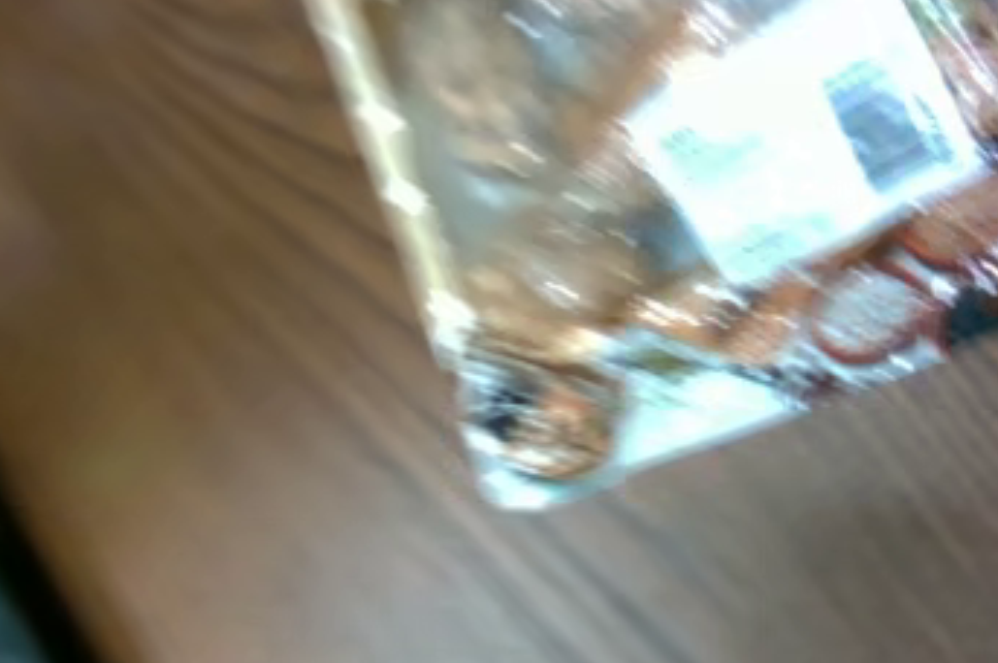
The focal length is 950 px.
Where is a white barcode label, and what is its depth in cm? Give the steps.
Pixel: (798, 135)
Opposite edges: (751, 39), (855, 238)
Size in pixels = √((855 - 751)² + (238 - 39)²) = 225 px
Real size ≈ 4.2 cm
Distance from the camera = focal length · real size / size in pixels = 950 · 4.2 / 225 = 17.7 cm
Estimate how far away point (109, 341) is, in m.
0.332
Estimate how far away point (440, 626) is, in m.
0.273
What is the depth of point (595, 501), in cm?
24.2
